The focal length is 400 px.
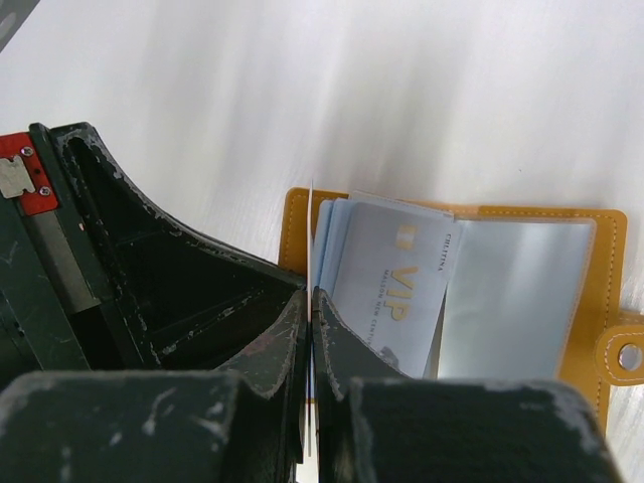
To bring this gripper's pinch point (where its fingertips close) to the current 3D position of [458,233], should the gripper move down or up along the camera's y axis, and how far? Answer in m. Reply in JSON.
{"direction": "up", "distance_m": 0.025}

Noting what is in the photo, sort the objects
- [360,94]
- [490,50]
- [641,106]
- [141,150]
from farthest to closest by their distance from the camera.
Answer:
[141,150] → [360,94] → [490,50] → [641,106]

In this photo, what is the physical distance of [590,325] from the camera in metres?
0.167

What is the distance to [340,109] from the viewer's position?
0.230m

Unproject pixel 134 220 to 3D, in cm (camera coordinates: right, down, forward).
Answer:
(-6.0, -0.8, 12.6)

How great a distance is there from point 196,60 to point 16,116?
0.218 m

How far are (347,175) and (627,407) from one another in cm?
17.1

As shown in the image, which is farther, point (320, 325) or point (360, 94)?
point (360, 94)

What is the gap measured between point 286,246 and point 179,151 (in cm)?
14.9

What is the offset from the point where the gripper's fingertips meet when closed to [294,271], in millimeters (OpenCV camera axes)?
(-9, -8, 29)

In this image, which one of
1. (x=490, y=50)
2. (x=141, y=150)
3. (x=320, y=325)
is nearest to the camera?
(x=320, y=325)

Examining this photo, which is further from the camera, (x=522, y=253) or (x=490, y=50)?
(x=490, y=50)

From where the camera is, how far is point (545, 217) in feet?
0.581

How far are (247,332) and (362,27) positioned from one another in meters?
0.182

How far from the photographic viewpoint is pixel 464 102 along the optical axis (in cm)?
20.2

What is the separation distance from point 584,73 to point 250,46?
19.3 cm

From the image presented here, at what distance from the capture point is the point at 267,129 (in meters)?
0.251

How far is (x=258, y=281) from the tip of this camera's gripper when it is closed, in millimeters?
27

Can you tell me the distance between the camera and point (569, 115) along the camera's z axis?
182 millimetres

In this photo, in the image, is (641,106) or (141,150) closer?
(641,106)

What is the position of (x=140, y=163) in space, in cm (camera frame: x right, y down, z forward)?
(-13.7, -6.1, 29.6)

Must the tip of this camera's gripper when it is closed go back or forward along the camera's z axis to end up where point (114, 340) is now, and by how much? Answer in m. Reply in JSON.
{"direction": "back", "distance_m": 0.029}

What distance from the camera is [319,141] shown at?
235 millimetres

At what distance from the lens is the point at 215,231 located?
0.864ft

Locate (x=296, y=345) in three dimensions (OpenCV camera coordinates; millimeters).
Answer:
(-6, 24, 92)

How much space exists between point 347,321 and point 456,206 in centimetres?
8.2

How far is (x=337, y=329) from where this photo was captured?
0.104m
